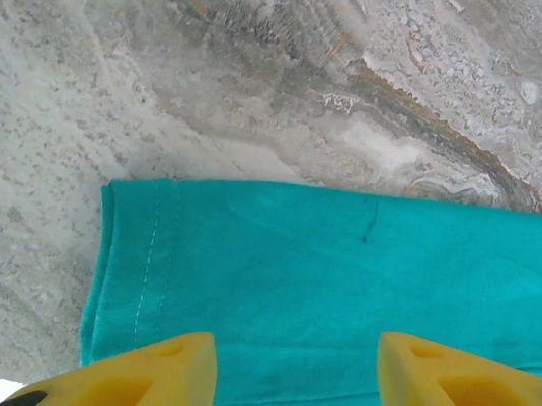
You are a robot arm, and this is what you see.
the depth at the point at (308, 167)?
The point at (308, 167) appears at a camera distance of 142 mm.
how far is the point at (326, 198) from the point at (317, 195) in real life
The point at (326, 198) lies at a distance from the point at (317, 195) of about 3 mm.
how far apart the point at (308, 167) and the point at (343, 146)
In the real scene, the point at (308, 167) and the point at (343, 146) are separated by 16 mm, point to point.
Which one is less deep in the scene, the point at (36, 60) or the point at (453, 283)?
Of the point at (36, 60) and the point at (453, 283), the camera is closer to the point at (36, 60).
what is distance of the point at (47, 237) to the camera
The distance from the camera to the point at (47, 237) is 119 mm.
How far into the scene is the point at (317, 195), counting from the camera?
Seen from the camera, the point at (317, 195) lies at a depth of 134 mm.
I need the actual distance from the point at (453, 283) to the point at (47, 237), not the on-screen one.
Measured point to point, the point at (453, 283) and the point at (47, 237) are 141 mm apart.
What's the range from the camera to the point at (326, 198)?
Looking through the camera, the point at (326, 198) is about 135 mm away.
